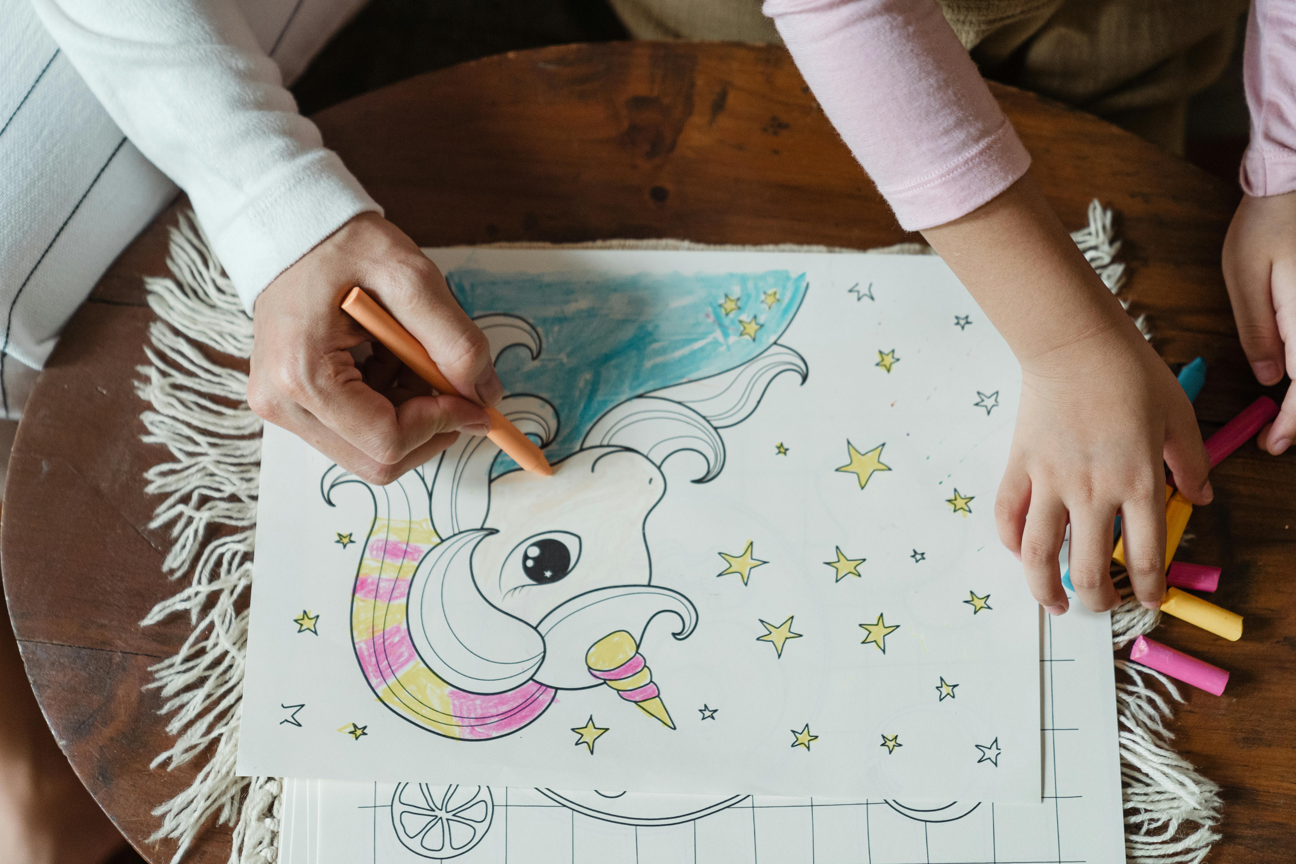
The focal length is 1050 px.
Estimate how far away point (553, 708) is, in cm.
38.4
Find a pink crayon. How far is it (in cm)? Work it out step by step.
Pixel: (1179, 665)
Edge pixels: (1134, 647), (1225, 684)
Apparent span = √((1225 - 1134)² + (684 - 647)²) = 98 px
Physical span ≈ 3.6 cm
Distance from the camera = focal length · physical span / apparent span = 1050 · 3.6 / 98 = 38.6 cm
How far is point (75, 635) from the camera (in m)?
0.39
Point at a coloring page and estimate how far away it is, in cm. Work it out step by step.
Pixel: (673, 547)
Edge pixels: (251, 624), (997, 482)
Apparent span = √((997 - 251)² + (624 - 482)²) = 759 px
Physical span ≈ 28.5 cm
Distance from the camera = focal length · physical span / apparent span = 1050 · 28.5 / 759 = 39.4 cm
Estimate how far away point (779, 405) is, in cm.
40.5
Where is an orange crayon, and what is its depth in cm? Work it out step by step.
Pixel: (435, 378)
Edge pixels: (347, 296), (550, 474)
Apparent span = √((550 - 347)² + (474 - 296)²) = 270 px
Physical span ≈ 9.5 cm
Distance from the camera = focal length · physical span / apparent span = 1050 · 9.5 / 270 = 36.9 cm
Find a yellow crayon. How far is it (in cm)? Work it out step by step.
Pixel: (1201, 614)
Edge pixels: (1165, 597), (1240, 631)
Apparent span = √((1240 - 1165)² + (631 - 597)²) = 82 px
Physical span ≈ 3.0 cm
Distance from the camera = focal length · physical span / apparent span = 1050 · 3.0 / 82 = 38.4 cm
